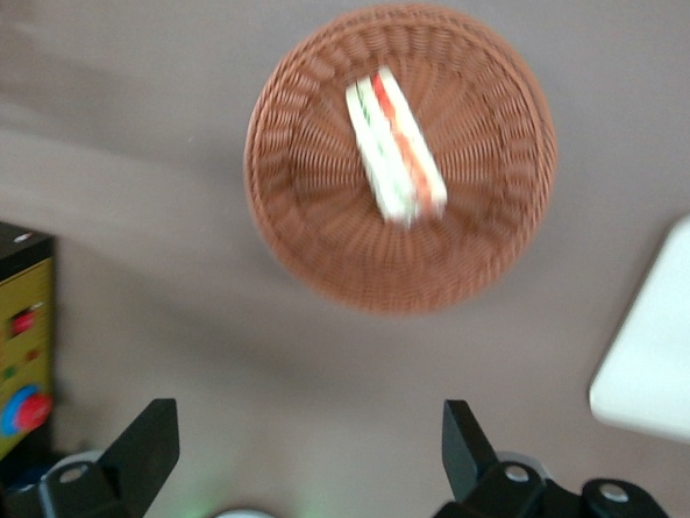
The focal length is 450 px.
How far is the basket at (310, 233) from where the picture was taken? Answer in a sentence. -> In camera coordinates, the basket at (310, 233) has a depth of 19.4 inches.
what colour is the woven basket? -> it's a reddish brown.
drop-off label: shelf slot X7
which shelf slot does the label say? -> it says shelf slot X7.
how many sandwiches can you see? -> just one
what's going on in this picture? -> a robot gripper is over a grey surface with a sandwich in a round woven basket, a white object on the right and part of a yellow and black box on the left.
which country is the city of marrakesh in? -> marrakesh is in morocco.
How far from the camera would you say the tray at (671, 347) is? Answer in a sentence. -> The estimated depth of the tray at (671, 347) from the camera is 20.8 inches.
